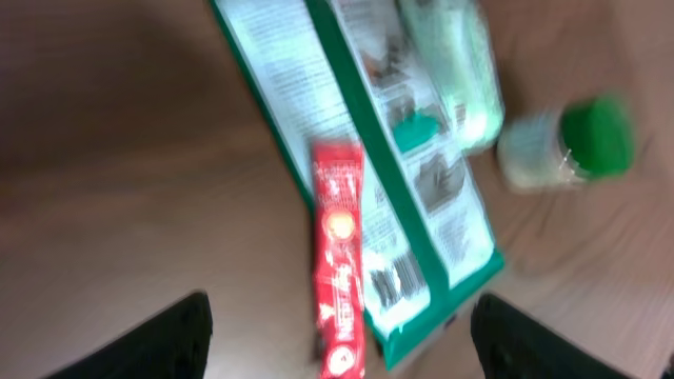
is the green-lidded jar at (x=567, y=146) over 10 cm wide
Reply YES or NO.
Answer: NO
